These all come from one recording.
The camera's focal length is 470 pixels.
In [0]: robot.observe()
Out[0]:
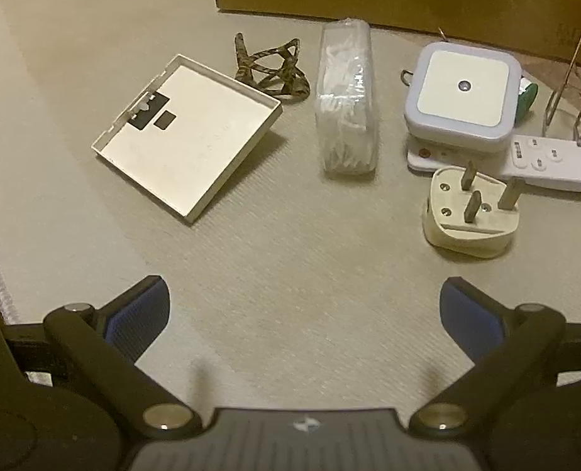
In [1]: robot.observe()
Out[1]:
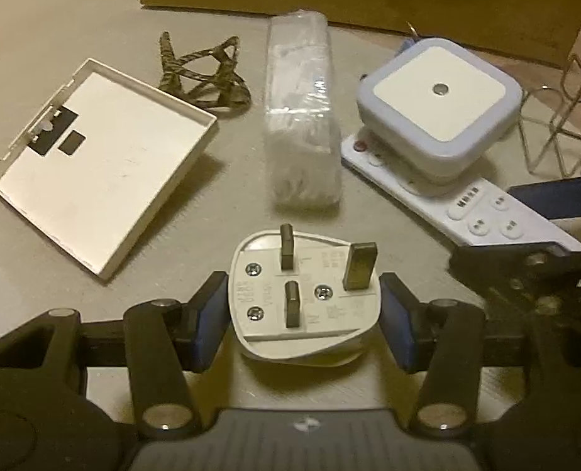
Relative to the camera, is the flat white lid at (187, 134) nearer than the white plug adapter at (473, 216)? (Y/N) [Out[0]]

N.

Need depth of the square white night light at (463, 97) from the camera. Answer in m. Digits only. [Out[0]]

0.243

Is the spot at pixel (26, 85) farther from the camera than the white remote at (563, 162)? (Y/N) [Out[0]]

Y.

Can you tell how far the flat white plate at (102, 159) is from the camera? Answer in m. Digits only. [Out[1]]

0.202

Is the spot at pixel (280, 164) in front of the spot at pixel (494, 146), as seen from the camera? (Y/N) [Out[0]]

N.

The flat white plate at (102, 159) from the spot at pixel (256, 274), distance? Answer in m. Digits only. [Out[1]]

0.105

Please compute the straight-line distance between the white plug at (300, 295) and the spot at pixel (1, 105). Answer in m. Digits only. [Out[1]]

0.226

